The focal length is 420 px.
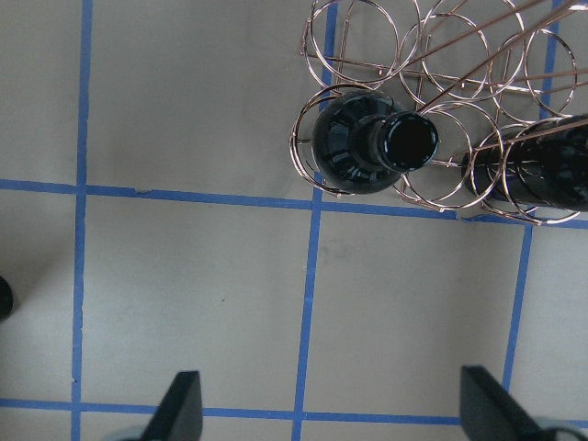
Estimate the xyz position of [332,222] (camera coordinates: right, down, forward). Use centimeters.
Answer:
(3.5, 0.5, 45.6)

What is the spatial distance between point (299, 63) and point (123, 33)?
0.178 meters

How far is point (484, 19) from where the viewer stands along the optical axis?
441 mm

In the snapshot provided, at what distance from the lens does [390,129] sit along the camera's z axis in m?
0.193

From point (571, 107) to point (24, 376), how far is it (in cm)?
66.0

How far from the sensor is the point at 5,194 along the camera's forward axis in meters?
0.433

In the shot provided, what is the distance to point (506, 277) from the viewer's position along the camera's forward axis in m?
0.475

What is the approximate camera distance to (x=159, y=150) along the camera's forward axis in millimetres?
437

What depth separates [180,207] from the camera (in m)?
0.445

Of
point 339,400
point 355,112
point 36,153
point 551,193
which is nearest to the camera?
point 355,112

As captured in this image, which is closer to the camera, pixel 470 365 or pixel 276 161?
pixel 276 161

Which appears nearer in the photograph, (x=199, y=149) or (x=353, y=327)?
(x=199, y=149)

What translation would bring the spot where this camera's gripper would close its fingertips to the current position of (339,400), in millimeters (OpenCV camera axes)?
(34, 146, 321)

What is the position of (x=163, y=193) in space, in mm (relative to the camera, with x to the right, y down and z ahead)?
(-142, -25, 443)

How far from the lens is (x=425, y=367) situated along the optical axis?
481 millimetres

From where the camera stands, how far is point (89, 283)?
1.474 ft

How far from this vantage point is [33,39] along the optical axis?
41.7 centimetres

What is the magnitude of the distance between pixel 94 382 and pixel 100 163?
238 millimetres

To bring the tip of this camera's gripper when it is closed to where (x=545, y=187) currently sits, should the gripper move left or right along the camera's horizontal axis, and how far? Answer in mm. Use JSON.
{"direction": "right", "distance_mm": 173}

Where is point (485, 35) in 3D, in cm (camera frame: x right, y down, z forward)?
(19.4, -19.1, 44.2)

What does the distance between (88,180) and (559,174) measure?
42.5cm

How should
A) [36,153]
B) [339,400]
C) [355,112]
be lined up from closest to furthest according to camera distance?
1. [355,112]
2. [36,153]
3. [339,400]

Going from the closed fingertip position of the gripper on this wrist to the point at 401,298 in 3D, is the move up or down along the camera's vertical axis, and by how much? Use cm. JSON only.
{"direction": "down", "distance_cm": 2.9}

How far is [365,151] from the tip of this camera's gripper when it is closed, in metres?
0.125

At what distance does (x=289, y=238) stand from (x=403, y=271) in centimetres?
13.1

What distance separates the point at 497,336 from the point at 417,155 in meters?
0.371
